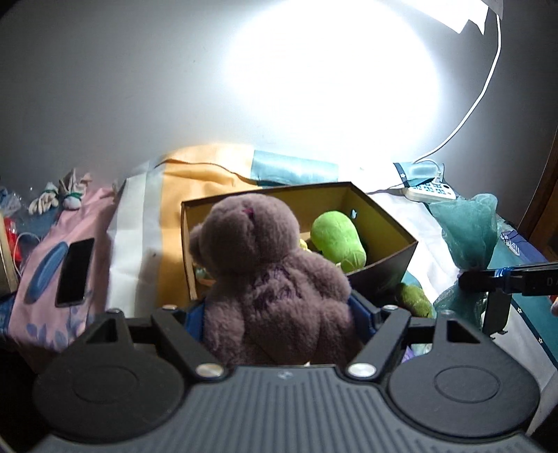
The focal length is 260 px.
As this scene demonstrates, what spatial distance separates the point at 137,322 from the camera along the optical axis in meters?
0.08

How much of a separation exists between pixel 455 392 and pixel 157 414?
0.230 ft

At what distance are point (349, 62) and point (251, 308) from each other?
67.3cm

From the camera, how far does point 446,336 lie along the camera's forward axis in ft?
0.23

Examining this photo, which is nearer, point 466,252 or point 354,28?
point 466,252

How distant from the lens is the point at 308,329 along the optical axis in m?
0.11

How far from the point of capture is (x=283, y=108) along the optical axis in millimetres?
605

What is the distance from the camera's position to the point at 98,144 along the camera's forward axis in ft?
1.75

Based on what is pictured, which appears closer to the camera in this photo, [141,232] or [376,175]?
[141,232]

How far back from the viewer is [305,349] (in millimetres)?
108

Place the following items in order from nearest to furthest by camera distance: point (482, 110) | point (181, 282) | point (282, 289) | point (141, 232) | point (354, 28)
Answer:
point (282, 289) → point (181, 282) → point (141, 232) → point (354, 28) → point (482, 110)

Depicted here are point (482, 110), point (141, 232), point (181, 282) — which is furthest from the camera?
point (482, 110)

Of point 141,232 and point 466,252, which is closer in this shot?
point 466,252

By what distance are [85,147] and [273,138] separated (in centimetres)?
53.5

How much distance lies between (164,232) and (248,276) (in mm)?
424

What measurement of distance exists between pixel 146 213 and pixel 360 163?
595 mm

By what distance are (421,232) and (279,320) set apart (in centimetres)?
55.4

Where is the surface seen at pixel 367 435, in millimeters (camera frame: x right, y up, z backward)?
(16, -41, -39)

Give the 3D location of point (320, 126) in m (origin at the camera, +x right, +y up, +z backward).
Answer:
(0.087, 0.282, -0.652)

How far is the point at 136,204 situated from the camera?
0.46 metres

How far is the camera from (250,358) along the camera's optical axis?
0.339ft

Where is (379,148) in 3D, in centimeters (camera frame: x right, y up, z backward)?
(27.4, 25.1, -72.1)

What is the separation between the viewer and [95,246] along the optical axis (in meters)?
0.44
